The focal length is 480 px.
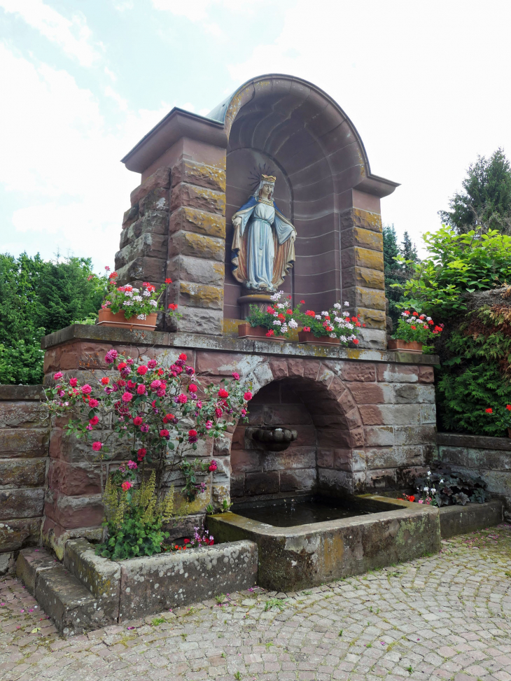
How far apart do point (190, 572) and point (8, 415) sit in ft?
6.85

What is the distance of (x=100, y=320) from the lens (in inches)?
165

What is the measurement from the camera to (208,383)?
441cm

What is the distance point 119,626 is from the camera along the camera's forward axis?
2.90 meters

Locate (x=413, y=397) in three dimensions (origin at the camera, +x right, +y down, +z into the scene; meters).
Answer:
(1.99, 0.72, 6.11)

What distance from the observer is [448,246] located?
23.8 feet

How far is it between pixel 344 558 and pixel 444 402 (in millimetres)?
3584

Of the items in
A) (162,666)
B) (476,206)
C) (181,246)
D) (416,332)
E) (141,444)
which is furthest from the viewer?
(476,206)

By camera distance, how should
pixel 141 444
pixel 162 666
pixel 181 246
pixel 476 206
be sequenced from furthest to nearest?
pixel 476 206 > pixel 181 246 > pixel 141 444 > pixel 162 666

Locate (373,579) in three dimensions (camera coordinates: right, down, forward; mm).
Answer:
(911, 1849, 3736)

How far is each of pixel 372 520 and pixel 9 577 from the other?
2948 mm

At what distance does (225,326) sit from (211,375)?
1.35 metres

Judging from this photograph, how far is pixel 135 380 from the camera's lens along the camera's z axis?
3.52 m

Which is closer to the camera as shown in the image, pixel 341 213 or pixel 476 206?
pixel 341 213

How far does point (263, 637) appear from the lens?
9.21 feet

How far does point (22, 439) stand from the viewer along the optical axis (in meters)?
4.14

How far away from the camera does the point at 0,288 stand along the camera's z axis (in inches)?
663

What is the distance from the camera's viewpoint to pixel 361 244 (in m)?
6.30

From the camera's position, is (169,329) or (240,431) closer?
(169,329)

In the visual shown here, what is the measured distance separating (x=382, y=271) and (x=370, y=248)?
0.35m

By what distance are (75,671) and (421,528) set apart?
3.02 meters

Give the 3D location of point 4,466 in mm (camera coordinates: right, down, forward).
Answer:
(-2093, 1051, 4035)

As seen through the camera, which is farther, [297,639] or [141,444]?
[141,444]
